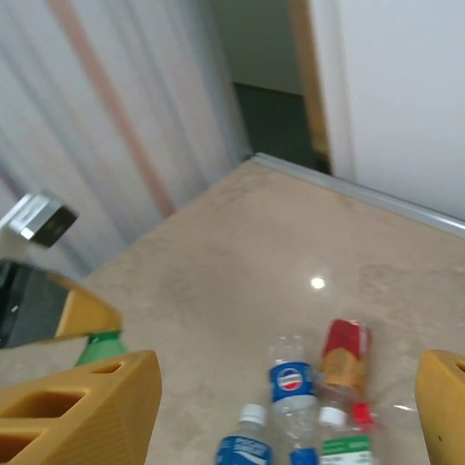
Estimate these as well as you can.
wrist view, fingers at the cap located at (331, 417), up or down?
A. down B. up
A.
How far must the arm move sideways so the gripper is aligned with the green bottle?
A. 15.9 cm to the right B. 15.9 cm to the left
B.
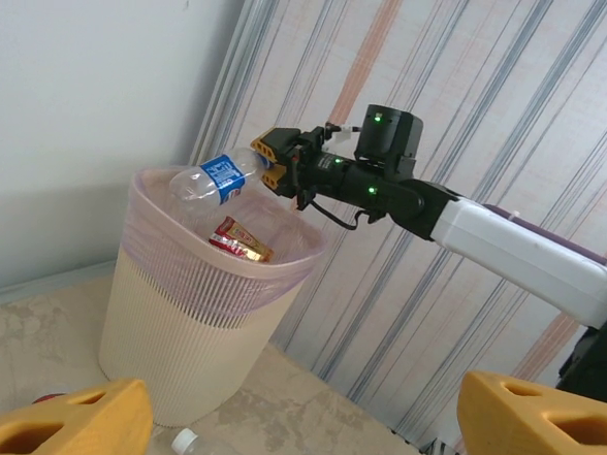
How far must the arm move sideways so the gripper is aligned with the bin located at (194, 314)?
A. 12.6 cm to the left B. 12.6 cm to the right
A.
